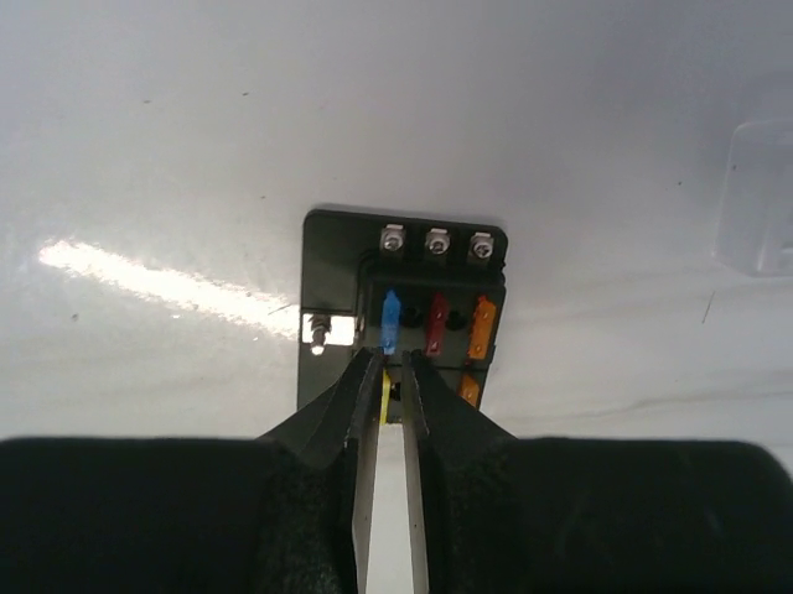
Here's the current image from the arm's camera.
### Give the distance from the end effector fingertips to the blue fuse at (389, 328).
0.012 m.

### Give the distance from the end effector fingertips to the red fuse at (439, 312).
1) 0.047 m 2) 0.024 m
2

